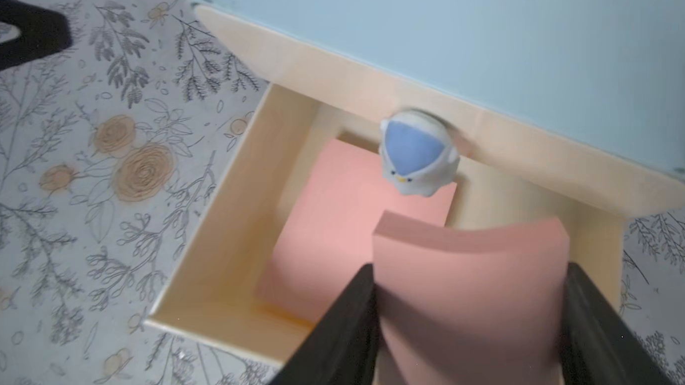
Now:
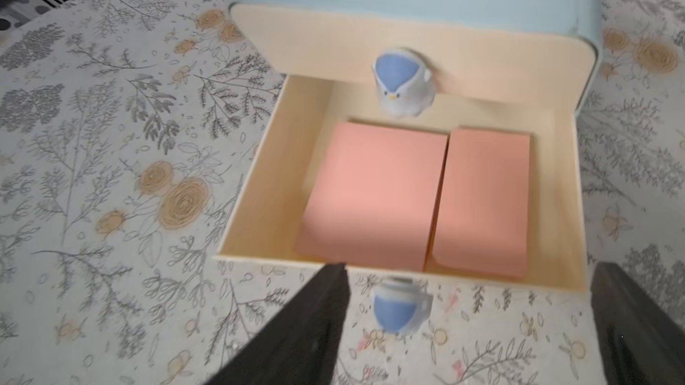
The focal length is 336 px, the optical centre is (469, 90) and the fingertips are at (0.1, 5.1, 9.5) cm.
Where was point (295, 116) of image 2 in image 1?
[277, 124]
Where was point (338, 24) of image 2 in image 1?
[343, 66]
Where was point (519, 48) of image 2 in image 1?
[597, 164]
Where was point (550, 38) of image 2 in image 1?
[646, 171]
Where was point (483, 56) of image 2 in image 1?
[541, 152]
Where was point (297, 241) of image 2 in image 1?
[261, 282]
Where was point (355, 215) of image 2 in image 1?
[332, 264]
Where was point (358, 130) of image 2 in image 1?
[348, 153]
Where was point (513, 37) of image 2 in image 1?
[591, 153]
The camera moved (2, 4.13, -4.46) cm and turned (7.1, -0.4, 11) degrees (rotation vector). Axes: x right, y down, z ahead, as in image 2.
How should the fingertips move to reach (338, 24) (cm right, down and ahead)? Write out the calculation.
Match in image 1: (343, 66)
Lens distortion: small
With the camera's turn undone = (343, 66) rotated by (-7.1, 0.4, -11) degrees = (347, 132)
Shift in y = 132 - 24 = 108 px
Pixels from centre = 132 - 90 = 42 px
Depth = (focal length × move down - pixels from centre × move ahead) / shift = (336 × 4.13 - 42 × (-4.46)) / 108 = (1387.68 - (-187.32)) / 108 = 1575 / 108 = 14.6 cm
Right of the camera ≈ -5.7 cm
Down from the camera ≈ -2.7 cm
From the fingertips = (right, down, depth) - fingertips = (-5.7, -2.7, 14.6) - (0.1, 5.1, 9.5) = (-5.8, -7.8, 5.1) cm
If I closed now, would that point be between the fingertips? no
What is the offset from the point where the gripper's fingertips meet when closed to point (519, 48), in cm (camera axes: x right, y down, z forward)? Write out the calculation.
Match in image 1: (597, 164)
Lens distortion: small
With the camera's turn undone = (597, 164) rotated by (-7.1, 0.4, -11) degrees = (620, 182)
Shift in y = 182 - 48 = 134 px
Pixels from centre = 182 - 90 = 92 px
Depth = (focal length × move down - pixels from centre × move ahead) / shift = (336 × 4.13 - 92 × (-4.46)) / 134 = (1387.68 - (-410.32)) / 134 = 1798 / 134 = 13.4 cm
Right of the camera = (x - centre x) × depth / focal length = (519 - 469) × 13.4 / 336 = 2.0 cm
Down from the camera = (y - centre y) × depth / focal length = (48 - 90) × 13.4 / 336 = -1.7 cm
From the fingertips = (right, down, depth) - fingertips = (2.0, -1.7, 13.4) - (0.1, 5.1, 9.5) = (1.9, -6.8, 3.9) cm
If I closed now, would that point be between the fingertips? no
